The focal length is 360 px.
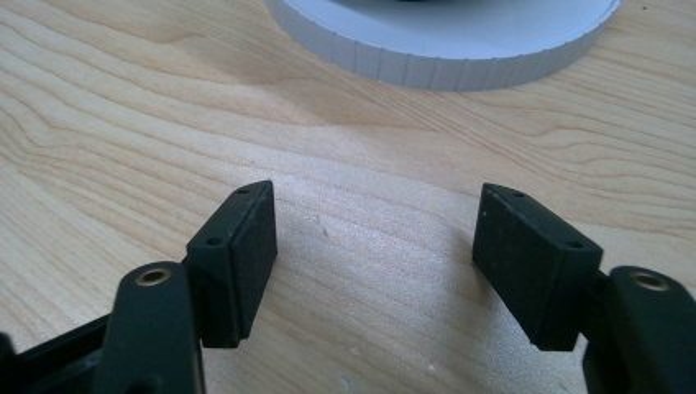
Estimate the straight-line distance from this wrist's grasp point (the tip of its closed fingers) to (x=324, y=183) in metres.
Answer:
0.02

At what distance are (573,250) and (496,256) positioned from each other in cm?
2.1

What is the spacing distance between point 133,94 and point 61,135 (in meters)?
0.03

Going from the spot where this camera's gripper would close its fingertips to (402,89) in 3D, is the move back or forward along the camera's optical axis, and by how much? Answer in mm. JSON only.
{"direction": "forward", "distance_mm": 26}

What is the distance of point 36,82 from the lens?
13.9cm

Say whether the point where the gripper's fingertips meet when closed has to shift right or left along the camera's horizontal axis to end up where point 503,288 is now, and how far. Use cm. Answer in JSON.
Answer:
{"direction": "right", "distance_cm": 2.7}

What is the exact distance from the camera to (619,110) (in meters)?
0.14

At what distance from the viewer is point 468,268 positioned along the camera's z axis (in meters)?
0.10

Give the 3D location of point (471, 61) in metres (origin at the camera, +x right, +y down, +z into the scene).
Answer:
(0.045, -0.049, 0.128)

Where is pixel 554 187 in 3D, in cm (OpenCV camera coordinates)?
(6.9, -0.3, 11.8)

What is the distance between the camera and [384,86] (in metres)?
0.14

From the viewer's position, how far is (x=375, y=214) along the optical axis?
0.370 ft

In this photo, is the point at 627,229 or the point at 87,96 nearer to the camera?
the point at 627,229

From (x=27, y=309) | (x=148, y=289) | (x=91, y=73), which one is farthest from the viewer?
(x=91, y=73)

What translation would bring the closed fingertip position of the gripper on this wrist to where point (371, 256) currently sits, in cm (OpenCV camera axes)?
(-0.2, 1.1, -0.6)

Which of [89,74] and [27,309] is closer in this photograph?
[27,309]

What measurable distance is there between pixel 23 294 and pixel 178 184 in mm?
50

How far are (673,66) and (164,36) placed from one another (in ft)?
0.70

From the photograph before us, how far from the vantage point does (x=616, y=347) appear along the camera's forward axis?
57mm

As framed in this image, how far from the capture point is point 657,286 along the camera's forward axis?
0.06 metres

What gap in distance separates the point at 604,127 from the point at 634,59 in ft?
0.15

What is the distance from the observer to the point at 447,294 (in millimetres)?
101

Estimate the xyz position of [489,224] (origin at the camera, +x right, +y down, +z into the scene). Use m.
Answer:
(0.034, 0.007, 0.086)

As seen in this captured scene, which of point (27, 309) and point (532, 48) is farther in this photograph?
point (532, 48)

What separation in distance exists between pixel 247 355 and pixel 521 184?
99 millimetres

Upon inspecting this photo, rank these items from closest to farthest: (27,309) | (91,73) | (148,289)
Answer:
(148,289)
(27,309)
(91,73)

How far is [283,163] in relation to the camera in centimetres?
12.2
